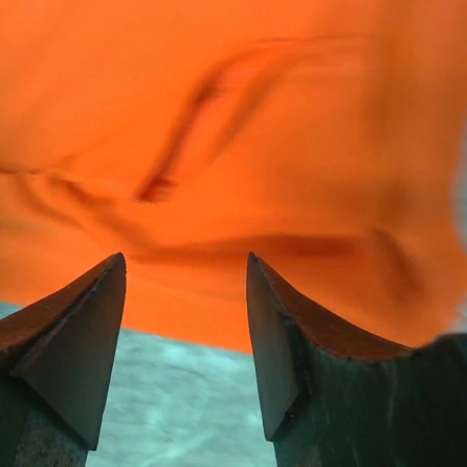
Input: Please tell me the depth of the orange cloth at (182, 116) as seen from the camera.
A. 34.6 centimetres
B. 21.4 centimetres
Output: B
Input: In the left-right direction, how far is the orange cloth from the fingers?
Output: 0.4 centimetres to the left
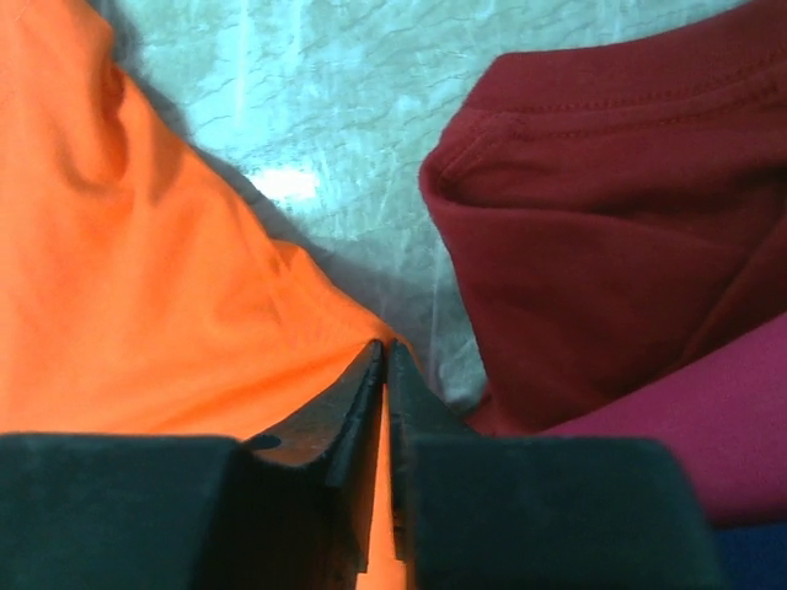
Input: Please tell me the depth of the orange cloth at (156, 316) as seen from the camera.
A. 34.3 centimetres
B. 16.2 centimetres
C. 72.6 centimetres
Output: B
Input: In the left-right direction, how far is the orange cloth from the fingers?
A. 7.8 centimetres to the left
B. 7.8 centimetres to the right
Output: A
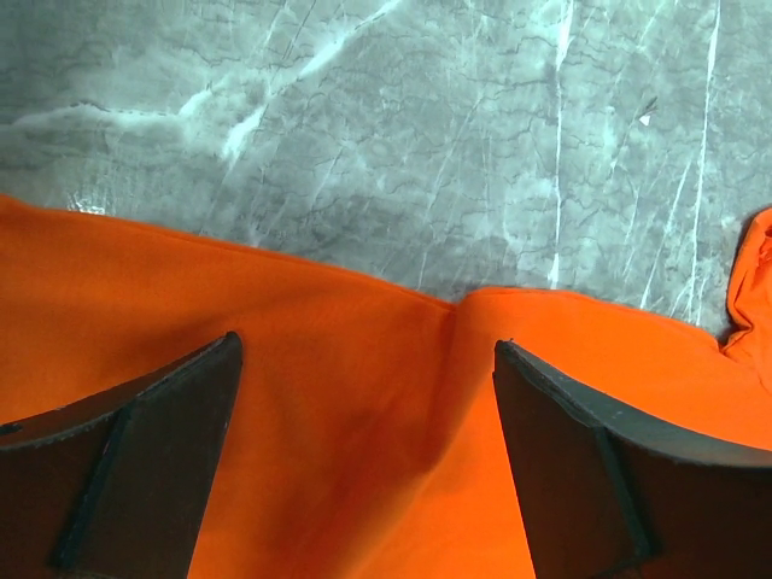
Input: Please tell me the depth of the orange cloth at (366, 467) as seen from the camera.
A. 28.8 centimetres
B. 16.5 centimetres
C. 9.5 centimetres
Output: B
